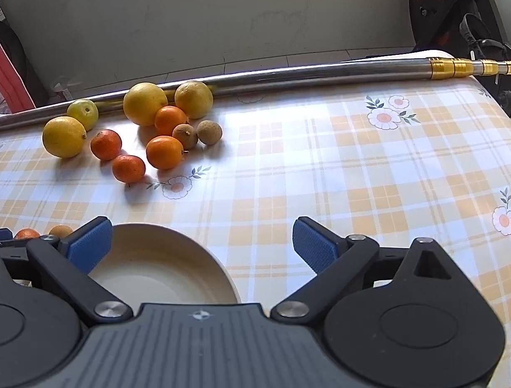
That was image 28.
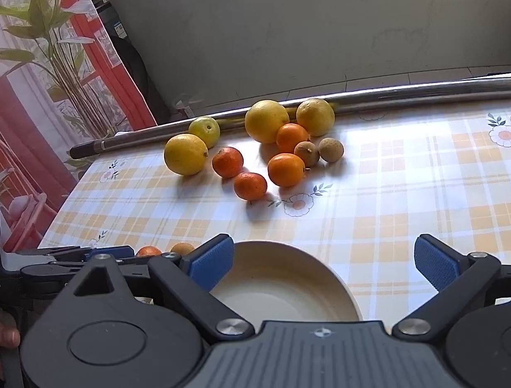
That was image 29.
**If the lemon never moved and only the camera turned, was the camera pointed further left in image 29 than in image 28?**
Yes

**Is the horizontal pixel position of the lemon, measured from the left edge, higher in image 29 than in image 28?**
Yes

